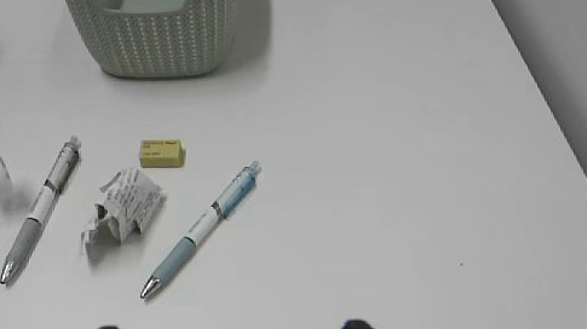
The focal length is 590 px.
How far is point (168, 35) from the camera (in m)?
0.492
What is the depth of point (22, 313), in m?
0.395
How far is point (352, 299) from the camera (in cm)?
38.9
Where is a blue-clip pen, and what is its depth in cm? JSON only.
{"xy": [242, 183], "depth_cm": 44.7}
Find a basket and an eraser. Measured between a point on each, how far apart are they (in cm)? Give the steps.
Basket: at (154, 26), depth ≈ 48.4 cm
Eraser: at (156, 153), depth ≈ 46.9 cm
Offset in the image plane ≈ 10.5 cm
Depth offset = 48.4 − 46.9 = 1.5 cm
Distance = √(offset in the image plane² + depth offset²) = √(10.5² + 1.5²) = 10.6 cm
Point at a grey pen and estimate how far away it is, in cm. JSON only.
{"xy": [27, 237], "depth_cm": 42.4}
